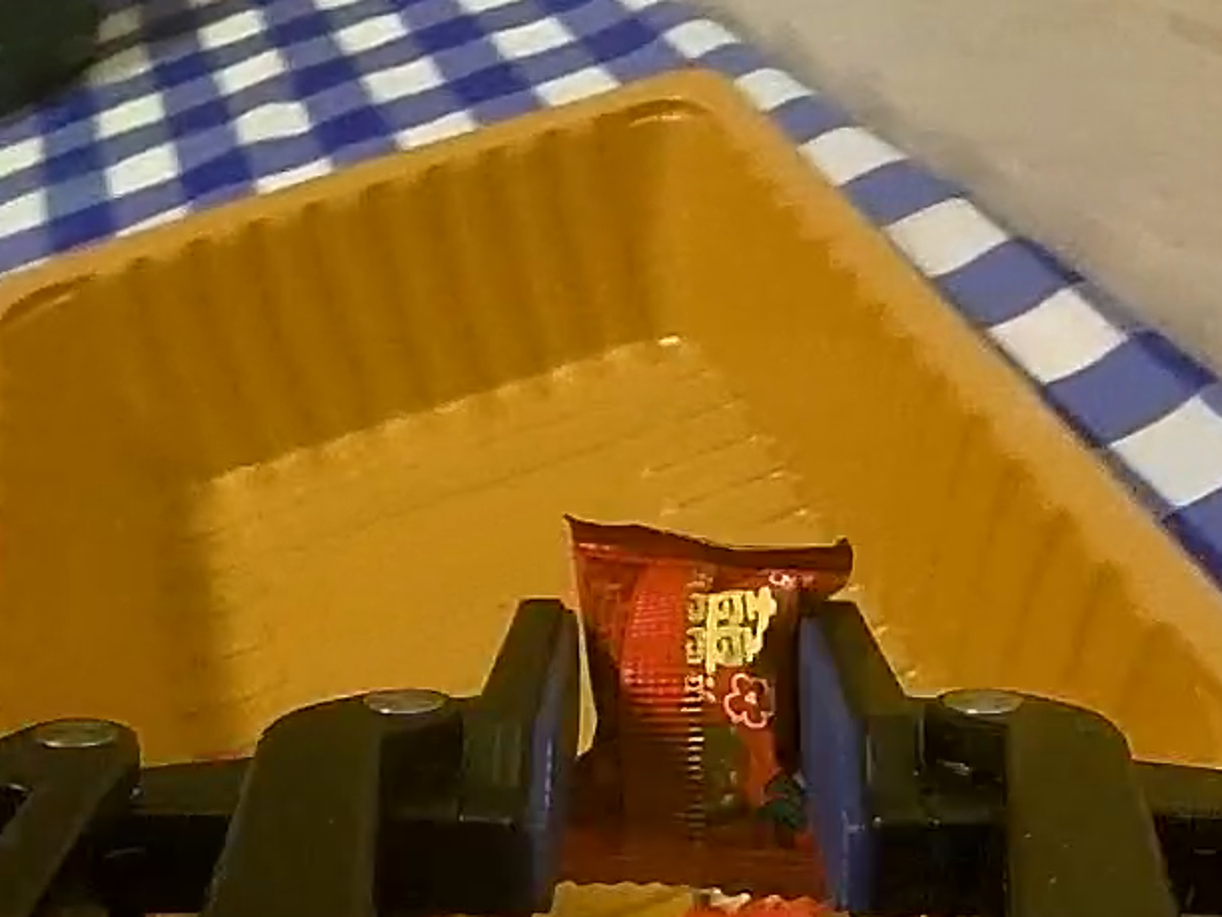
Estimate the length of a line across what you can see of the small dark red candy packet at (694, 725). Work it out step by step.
Actual size ≈ 3.4 cm
Endpoints: (681, 880), (711, 544)
Apparent size = √((711 − 681)² + (880 − 544)²) = 337 px
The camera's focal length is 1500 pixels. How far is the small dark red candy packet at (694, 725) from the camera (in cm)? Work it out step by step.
Depth = focal length × actual size / apparent size = 1500 × 3.4 / 337 = 15.1 cm
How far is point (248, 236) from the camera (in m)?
0.38
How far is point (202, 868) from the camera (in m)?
0.08
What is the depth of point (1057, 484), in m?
0.26
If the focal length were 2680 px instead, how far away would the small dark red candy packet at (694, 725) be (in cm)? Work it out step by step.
Depth = focal length × actual size / apparent size = 2680 × 3.4 / 337 = 27.0 cm
